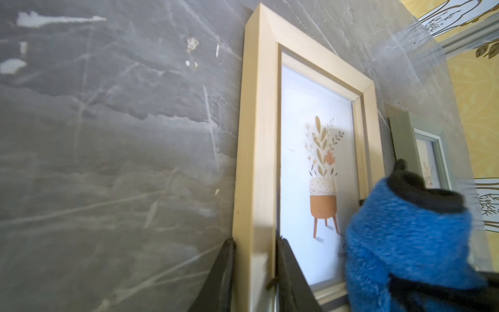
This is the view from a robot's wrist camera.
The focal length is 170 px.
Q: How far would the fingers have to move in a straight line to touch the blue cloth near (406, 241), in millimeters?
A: Approximately 82 mm.
